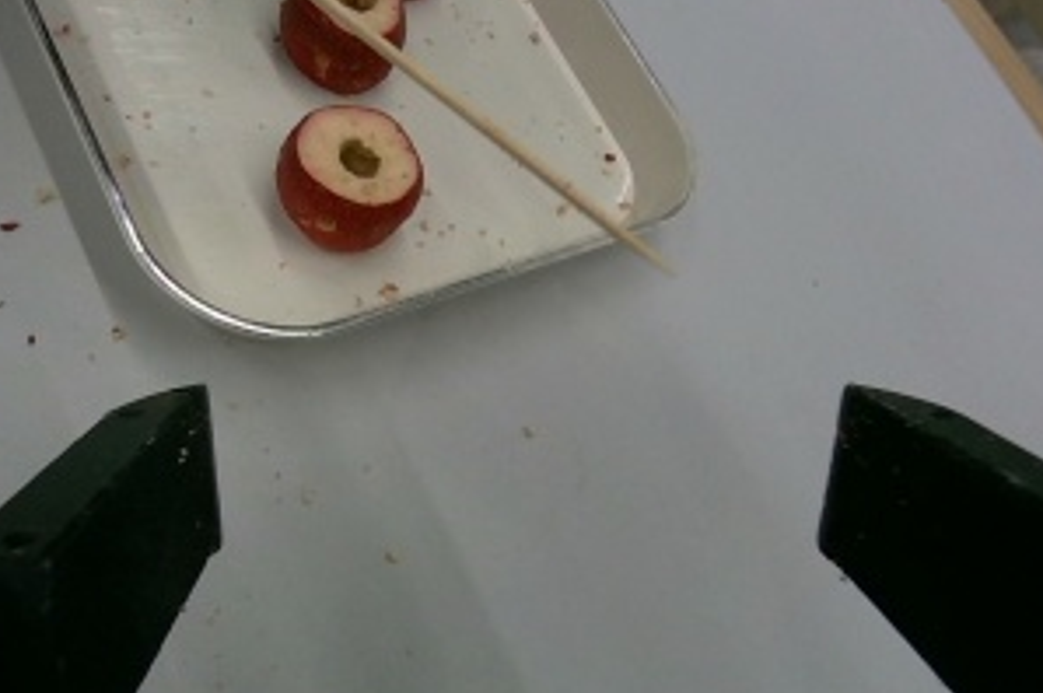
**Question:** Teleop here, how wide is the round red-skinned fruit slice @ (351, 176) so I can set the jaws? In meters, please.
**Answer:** Around 0.030m

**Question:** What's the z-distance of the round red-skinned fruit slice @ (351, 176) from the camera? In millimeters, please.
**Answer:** Around 157mm

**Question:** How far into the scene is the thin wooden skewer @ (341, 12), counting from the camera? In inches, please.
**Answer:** Around 6.7in

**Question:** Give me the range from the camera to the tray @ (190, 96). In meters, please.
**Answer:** Around 0.172m

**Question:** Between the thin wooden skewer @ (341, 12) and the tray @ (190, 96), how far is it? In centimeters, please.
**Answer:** Around 3.9cm

